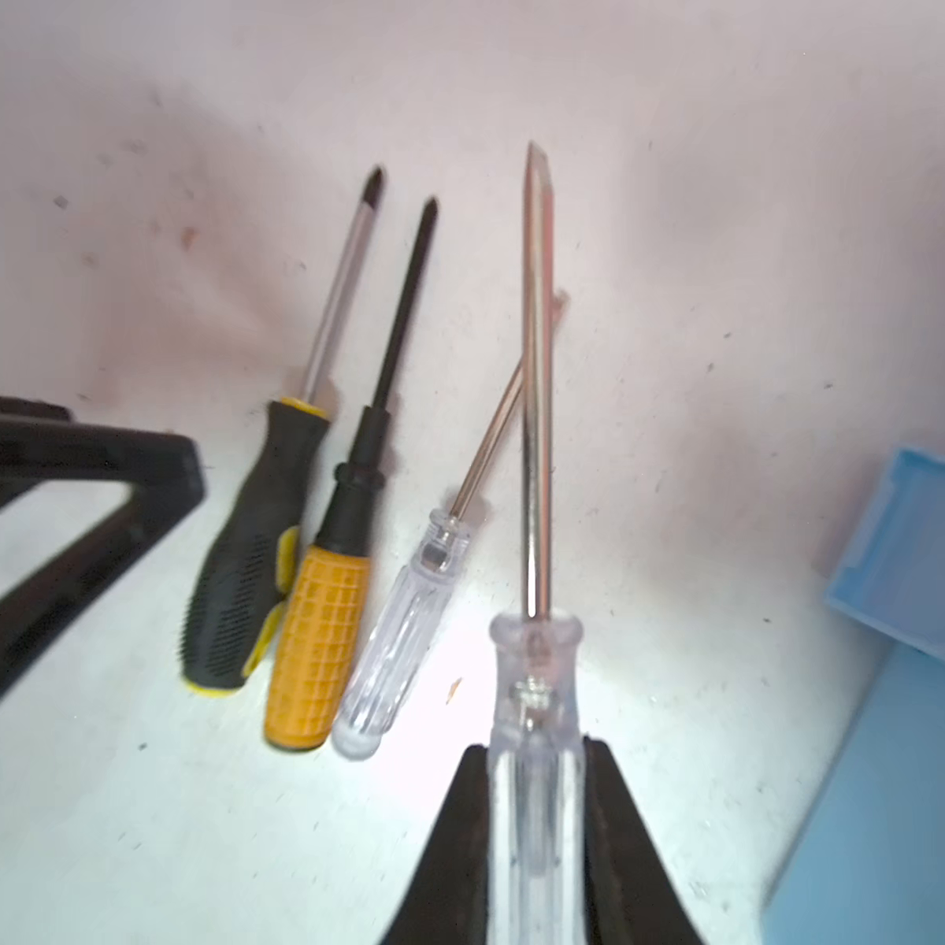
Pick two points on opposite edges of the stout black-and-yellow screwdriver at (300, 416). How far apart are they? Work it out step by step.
True size ≈ 15.8 cm
Edge pixels: (206, 694), (383, 174)
Size in the image = √((383 - 206)² + (694 - 174)²) = 549 px
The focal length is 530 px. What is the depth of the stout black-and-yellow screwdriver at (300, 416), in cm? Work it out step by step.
Depth = focal length × true size / size in the image = 530 × 15.8 / 549 = 15.3 cm
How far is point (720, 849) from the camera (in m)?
0.164
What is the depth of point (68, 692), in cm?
17.9
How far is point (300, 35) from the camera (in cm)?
17.5
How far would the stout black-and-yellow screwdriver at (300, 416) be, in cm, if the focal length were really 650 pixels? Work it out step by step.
Depth = focal length × true size / size in the image = 650 × 15.8 / 549 = 18.7 cm
